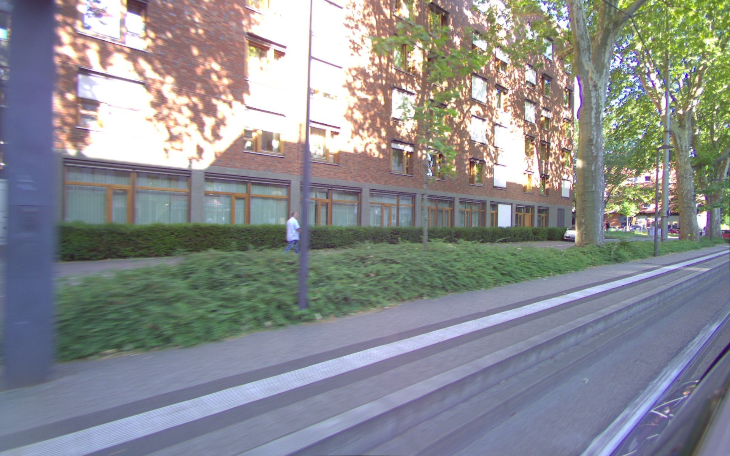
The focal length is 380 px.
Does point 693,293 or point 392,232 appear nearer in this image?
point 693,293

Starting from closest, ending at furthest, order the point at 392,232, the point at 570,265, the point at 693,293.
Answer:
the point at 693,293 < the point at 570,265 < the point at 392,232

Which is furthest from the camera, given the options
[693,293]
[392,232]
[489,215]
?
[489,215]

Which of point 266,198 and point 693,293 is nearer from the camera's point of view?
point 693,293

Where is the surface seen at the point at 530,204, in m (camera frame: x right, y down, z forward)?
(15.15, -1.62, 33.62)

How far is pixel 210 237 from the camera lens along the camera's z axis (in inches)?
535

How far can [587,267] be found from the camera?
414 inches

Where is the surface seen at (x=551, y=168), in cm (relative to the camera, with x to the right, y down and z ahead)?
(1830, -508, 3614)

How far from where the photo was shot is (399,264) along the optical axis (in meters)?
6.40

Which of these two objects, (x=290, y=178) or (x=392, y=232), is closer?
(x=290, y=178)

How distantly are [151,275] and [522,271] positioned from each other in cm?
717

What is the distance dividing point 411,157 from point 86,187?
54.6 ft

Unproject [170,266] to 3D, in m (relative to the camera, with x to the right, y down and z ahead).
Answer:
(-2.65, 0.58, 5.29)

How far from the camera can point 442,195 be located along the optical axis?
25.3m

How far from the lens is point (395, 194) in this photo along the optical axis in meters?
23.1

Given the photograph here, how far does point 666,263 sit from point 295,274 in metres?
12.2

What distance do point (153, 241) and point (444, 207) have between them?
60.5 ft

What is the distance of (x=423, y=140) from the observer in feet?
22.2

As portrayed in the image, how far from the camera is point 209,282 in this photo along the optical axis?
4.98m

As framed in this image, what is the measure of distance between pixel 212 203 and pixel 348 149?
7.57 meters

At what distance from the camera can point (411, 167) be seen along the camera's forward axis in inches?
928

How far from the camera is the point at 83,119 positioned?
43.1ft

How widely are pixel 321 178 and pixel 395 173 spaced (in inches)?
211
